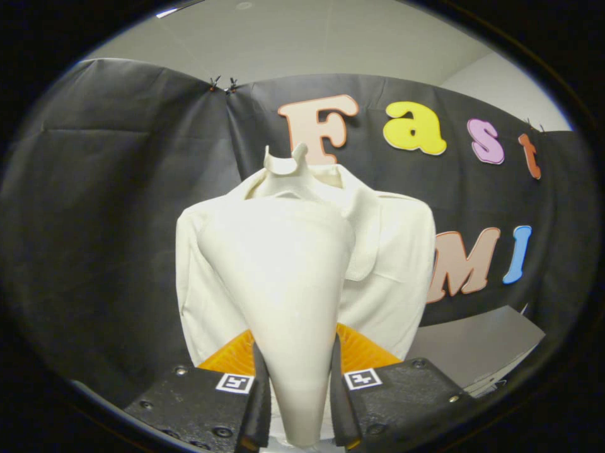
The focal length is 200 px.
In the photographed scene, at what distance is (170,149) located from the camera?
1.488 ft

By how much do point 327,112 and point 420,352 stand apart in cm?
89.5

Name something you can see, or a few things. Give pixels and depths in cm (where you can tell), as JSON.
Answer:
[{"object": "cream garment steamer", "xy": [283, 276]}, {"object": "pale ceiling", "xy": [302, 44]}, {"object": "cream collared shirt", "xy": [396, 264], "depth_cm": 24.0}]

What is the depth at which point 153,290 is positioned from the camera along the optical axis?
1.326 ft

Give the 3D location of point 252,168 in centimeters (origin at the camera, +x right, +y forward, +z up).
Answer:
(-17.7, 68.0, 23.8)

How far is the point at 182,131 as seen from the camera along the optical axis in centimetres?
47.6

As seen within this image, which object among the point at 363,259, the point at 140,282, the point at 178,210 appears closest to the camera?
the point at 363,259

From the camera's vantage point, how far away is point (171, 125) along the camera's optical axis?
1.417 ft

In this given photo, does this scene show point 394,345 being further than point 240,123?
No

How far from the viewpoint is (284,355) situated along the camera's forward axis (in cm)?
8.6

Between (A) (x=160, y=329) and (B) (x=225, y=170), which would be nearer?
(A) (x=160, y=329)

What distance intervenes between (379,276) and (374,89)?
30.34 inches

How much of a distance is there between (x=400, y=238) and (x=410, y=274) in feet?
0.195

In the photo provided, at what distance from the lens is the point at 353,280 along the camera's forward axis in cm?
23.4

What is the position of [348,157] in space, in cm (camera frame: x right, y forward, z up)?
(14.8, 61.3, 25.7)

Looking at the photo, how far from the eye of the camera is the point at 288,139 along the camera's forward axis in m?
0.649

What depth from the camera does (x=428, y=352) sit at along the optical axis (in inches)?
13.03

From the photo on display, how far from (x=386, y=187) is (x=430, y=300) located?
1.623 ft
